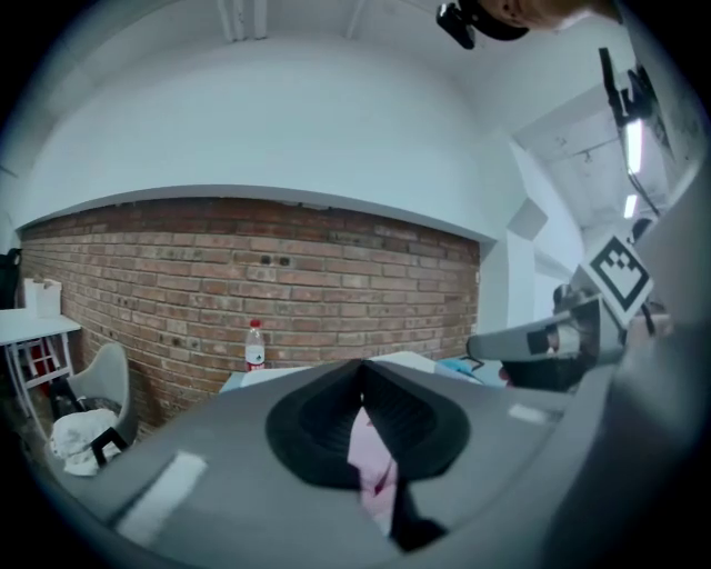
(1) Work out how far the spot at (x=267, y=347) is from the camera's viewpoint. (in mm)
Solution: 570 mm or so.
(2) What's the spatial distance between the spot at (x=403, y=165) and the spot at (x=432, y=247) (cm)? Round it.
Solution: Around 41 cm.
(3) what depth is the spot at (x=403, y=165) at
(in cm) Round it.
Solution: That's 60 cm.
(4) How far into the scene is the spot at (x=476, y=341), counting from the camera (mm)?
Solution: That's 135 mm.
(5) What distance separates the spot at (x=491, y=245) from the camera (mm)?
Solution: That's 825 mm.
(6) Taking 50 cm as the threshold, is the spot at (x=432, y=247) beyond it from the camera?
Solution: Yes.
